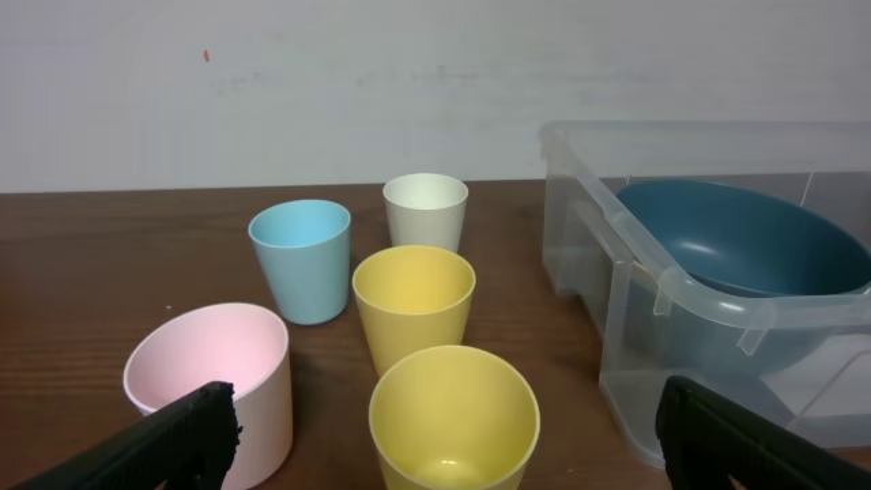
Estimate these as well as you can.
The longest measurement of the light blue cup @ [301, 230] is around 0.099 m.
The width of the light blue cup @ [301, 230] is 0.066 m.
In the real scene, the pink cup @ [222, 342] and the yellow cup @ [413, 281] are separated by 0.128 m, point to point.
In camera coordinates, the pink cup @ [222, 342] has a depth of 0.259 m.
